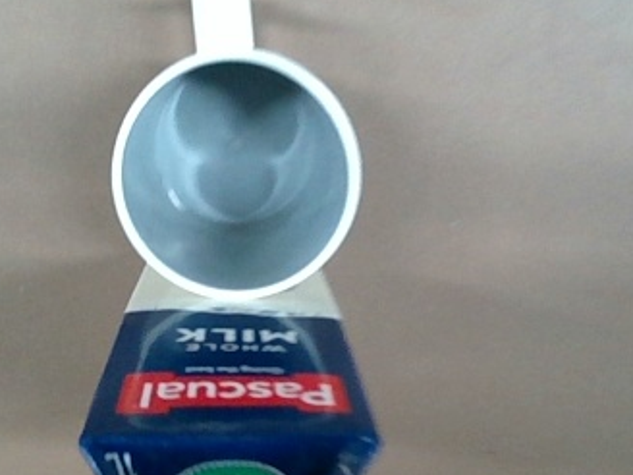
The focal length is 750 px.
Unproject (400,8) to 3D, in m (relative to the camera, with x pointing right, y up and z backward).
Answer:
(0.035, 0.096, -0.318)

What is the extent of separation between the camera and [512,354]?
0.36 m

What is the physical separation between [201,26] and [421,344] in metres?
0.18

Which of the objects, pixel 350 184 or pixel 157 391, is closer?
pixel 157 391

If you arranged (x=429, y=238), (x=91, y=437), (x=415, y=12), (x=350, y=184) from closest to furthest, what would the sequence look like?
(x=91, y=437) < (x=350, y=184) < (x=415, y=12) < (x=429, y=238)

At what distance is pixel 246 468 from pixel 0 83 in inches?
8.59

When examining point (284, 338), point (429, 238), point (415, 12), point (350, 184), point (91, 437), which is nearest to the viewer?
point (91, 437)

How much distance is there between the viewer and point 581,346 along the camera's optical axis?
36.2cm

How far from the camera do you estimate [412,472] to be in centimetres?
37.0

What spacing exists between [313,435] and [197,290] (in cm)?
9.2

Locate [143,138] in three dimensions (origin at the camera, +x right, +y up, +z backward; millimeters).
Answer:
(-65, 37, -284)

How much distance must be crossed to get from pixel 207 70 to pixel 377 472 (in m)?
0.21

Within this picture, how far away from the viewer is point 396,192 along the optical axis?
33.7cm

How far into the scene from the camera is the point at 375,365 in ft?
1.17

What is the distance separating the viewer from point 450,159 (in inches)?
13.20

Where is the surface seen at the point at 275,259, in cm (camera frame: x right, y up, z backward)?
(-1.5, -0.8, -27.6)

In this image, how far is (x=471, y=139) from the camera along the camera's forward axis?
334 mm

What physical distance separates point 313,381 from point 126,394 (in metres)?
0.05

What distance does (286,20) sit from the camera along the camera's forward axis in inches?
12.41

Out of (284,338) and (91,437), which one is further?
(284,338)

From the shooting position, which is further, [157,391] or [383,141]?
[383,141]

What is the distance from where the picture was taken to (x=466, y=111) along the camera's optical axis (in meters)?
0.33

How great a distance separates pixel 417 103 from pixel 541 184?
0.07 m
